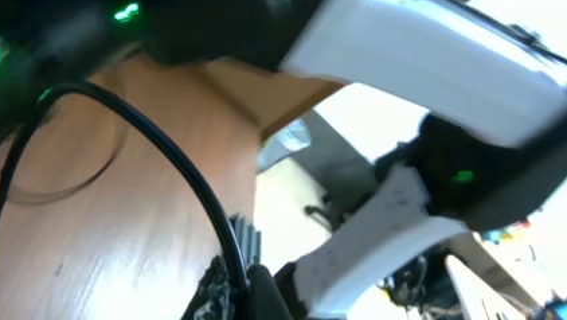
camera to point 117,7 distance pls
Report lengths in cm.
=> 16.9
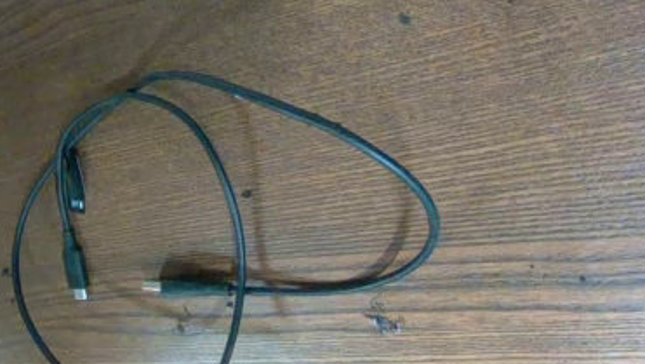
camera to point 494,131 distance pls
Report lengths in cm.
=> 22.5
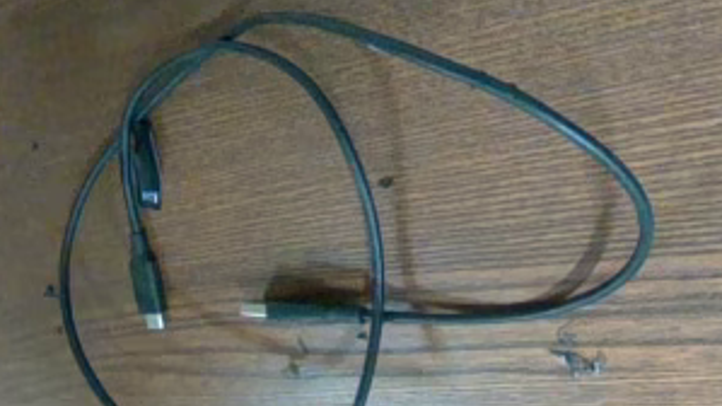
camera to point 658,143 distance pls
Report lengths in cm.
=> 22.2
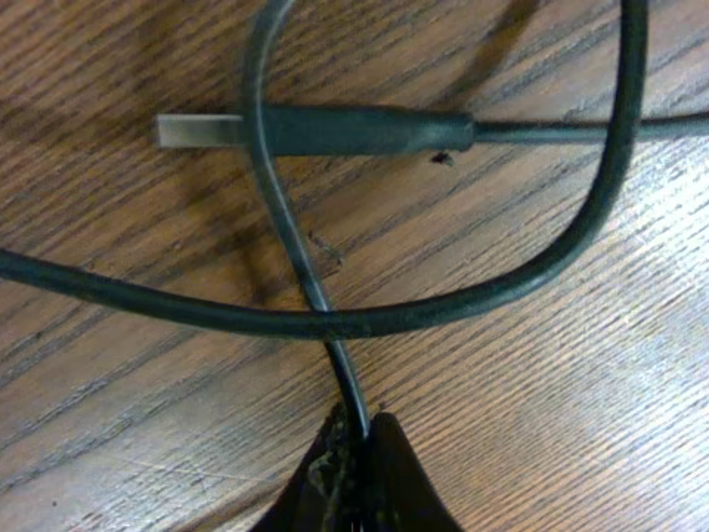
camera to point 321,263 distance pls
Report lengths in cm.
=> 9.3
